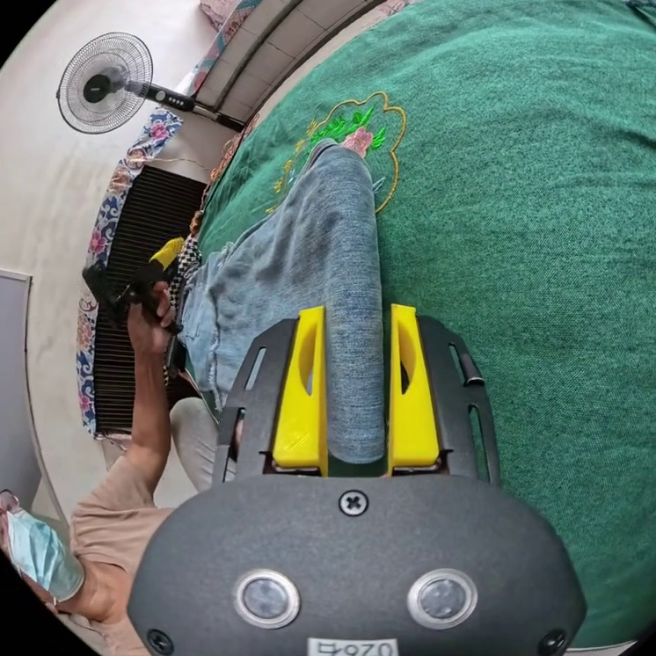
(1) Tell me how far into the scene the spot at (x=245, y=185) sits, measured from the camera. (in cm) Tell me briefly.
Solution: Along the camera's viewing axis, the spot at (x=245, y=185) is 63.5 centimetres out.
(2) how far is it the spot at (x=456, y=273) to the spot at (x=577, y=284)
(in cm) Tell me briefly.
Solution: Going straight from the spot at (x=456, y=273) to the spot at (x=577, y=284) covers 7.9 centimetres.
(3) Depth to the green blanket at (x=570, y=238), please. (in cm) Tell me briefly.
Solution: The depth of the green blanket at (x=570, y=238) is 9.0 centimetres.
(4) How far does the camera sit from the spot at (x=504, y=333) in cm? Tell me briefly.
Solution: The spot at (x=504, y=333) sits 12.3 centimetres from the camera.
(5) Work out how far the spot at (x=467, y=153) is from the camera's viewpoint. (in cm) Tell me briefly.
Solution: Looking through the camera, the spot at (x=467, y=153) is about 14.1 centimetres away.
